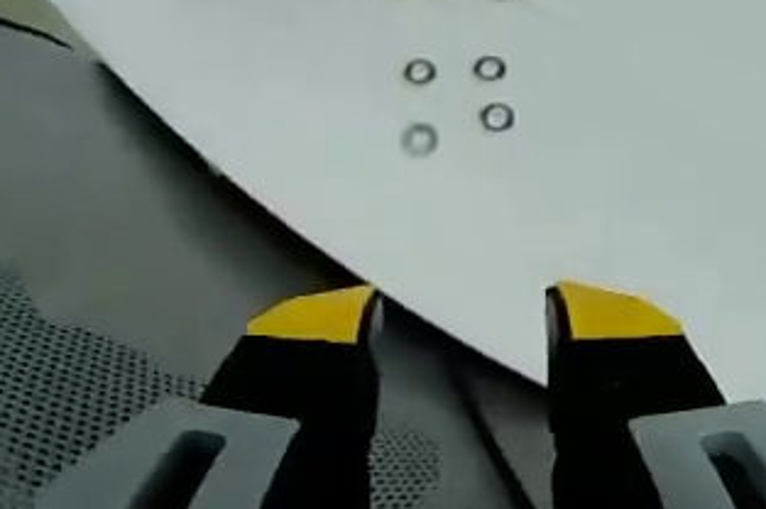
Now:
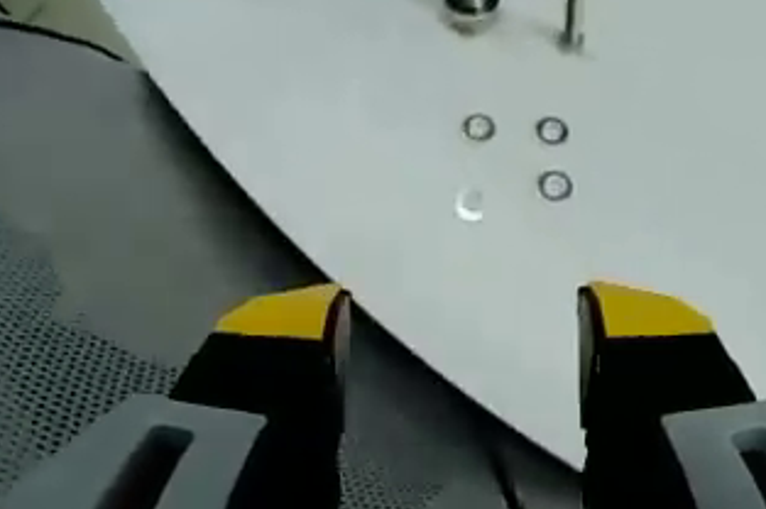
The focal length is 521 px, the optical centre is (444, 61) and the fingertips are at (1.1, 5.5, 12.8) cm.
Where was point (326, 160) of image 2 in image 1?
[274, 117]
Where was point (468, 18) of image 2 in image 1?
out of view
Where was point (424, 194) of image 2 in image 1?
[370, 137]
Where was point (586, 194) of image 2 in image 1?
[527, 123]
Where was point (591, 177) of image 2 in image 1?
[531, 106]
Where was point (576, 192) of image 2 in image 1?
[517, 121]
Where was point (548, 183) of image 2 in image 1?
[490, 115]
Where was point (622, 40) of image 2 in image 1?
out of view
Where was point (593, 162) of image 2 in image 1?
[533, 94]
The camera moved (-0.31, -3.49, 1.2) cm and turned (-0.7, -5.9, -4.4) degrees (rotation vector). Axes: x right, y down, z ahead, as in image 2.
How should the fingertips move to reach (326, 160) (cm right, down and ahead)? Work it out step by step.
Same point in image 1: (274, 117)
Lens distortion: small
With the camera's turn undone = (274, 117) rotated by (0.7, 5.9, 4.4) degrees = (328, 98)
Shift in y = 98 - 160 = -62 px
Pixels from centre = 98 - 61 = 37 px
Depth = (focal length · move down - pixels from centre · move ahead) / shift = (521 · (-3.49) - 37 · 1.2) / (-62) = (-1818.29 - 44.4) / (-62) = -1862.69 / (-62) = 30.0 cm
Right of the camera ≈ -7.0 cm
Down from the camera ≈ 5.9 cm
Offset = (right, down, depth) - fingertips = (-7.0, 5.9, 30.0) - (1.1, 5.5, 12.8) = (-8.1, 0.4, 17.2) cm
Between the fingers? no
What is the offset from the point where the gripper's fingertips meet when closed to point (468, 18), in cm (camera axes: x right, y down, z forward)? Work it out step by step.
Same point in image 1: out of view, so can't triangulate
Depth by eye ≈ 32.2 cm
Right of the camera = (x - centre x) · depth / focal length = (468 - 444) · 32.2 / 521 = 1.5 cm
Down from the camera = (y - centre y) · depth / focal length = (18 - 61) · 32.2 / 521 = -2.7 cm
Offset = (right, down, depth) - fingertips = (1.5, -2.7, 32.2) - (1.1, 5.5, 12.8) = (0.4, -8.2, 19.4) cm
Between the fingers? no
